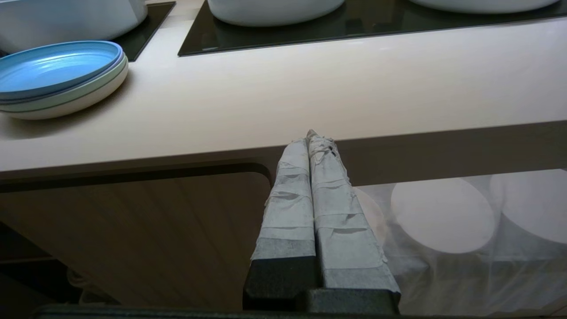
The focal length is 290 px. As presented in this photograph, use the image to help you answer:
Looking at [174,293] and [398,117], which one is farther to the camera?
[174,293]

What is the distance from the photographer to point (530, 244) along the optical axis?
0.65 m

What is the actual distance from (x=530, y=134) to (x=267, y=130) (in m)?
0.30

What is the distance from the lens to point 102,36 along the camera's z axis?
56.9 centimetres

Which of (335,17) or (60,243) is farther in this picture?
(335,17)

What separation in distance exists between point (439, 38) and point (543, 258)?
1.854 feet

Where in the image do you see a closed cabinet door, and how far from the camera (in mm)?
(133, 230), 423 mm

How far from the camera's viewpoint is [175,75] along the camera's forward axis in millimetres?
464

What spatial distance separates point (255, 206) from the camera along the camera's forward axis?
1.264 ft

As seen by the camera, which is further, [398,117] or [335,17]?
[335,17]

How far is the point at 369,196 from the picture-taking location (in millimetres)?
751

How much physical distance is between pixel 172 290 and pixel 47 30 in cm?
57.0

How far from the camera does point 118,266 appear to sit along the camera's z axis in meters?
0.51

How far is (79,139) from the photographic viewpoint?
0.36m

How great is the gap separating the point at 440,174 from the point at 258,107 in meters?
0.25

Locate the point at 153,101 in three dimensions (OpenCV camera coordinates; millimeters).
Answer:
(-195, -87, 411)

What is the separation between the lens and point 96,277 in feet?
1.80

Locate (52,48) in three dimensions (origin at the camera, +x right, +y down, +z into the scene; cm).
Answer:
(-41.1, -19.7, 48.7)
